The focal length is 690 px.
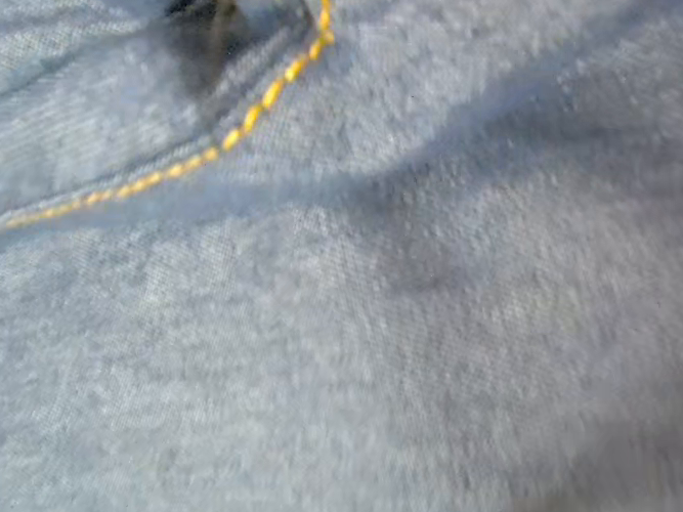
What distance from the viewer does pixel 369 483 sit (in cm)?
11.4

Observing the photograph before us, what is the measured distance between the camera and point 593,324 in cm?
9.3

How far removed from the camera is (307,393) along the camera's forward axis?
0.120 meters

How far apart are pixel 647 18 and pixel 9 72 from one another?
12.0 cm

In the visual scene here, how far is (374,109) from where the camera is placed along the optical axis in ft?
0.329

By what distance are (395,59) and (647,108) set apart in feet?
0.112

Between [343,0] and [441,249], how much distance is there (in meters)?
0.035

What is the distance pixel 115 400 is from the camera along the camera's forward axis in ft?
0.485

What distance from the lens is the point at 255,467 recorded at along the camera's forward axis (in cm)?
12.7

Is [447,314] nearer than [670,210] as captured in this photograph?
No

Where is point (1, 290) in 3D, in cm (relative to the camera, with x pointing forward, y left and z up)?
(16.8, 6.5, -0.7)

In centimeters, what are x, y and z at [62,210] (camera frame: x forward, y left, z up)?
(14.6, 4.7, 0.7)

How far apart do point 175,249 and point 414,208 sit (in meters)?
0.048

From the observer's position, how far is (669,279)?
0.086 m

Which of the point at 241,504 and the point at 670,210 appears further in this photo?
the point at 241,504

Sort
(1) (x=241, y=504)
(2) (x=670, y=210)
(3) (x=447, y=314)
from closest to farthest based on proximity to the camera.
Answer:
(2) (x=670, y=210) < (3) (x=447, y=314) < (1) (x=241, y=504)

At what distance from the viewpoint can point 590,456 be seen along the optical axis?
0.313 feet

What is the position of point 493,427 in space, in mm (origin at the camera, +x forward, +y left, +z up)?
(103, -23, -25)

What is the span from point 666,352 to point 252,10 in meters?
0.073

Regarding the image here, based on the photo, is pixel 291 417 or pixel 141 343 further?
pixel 141 343

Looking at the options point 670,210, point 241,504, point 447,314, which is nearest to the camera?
point 670,210

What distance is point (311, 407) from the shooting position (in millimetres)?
119

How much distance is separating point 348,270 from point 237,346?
0.026 metres
